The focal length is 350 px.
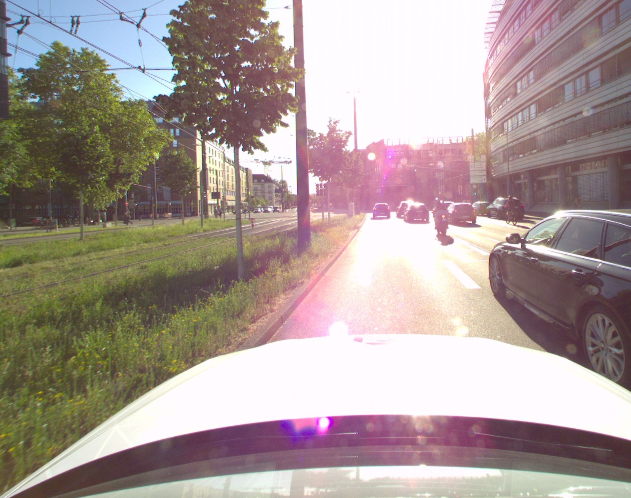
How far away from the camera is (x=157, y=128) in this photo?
4835 centimetres

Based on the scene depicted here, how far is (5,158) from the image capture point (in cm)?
2788

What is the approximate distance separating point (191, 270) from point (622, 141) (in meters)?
25.1

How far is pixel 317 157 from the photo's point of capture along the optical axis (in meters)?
17.0

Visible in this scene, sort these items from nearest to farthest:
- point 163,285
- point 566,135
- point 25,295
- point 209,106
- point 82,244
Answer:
point 209,106 < point 163,285 < point 25,295 < point 82,244 < point 566,135

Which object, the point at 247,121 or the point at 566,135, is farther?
the point at 566,135

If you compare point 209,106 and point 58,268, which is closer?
point 209,106

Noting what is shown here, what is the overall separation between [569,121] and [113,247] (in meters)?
30.5

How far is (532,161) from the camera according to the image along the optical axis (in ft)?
98.7

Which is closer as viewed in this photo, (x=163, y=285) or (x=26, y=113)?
(x=163, y=285)

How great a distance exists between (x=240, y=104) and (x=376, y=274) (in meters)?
4.17

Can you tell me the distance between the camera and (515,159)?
34.1 meters

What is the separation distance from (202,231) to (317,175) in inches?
468

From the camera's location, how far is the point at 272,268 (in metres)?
7.91

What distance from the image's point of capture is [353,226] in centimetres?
1914

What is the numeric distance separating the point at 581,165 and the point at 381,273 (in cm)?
2703

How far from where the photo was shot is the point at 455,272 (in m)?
7.33

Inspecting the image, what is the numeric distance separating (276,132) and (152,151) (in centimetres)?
4811

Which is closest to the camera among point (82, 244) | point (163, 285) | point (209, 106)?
point (209, 106)

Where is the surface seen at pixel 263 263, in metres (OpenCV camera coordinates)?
(-1.08, 0.28, 8.25)

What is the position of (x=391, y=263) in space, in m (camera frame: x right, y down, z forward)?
(1.94, 0.36, 8.80)

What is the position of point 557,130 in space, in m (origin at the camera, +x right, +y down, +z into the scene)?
(20.01, -9.51, 25.36)

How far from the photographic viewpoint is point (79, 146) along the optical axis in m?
18.8
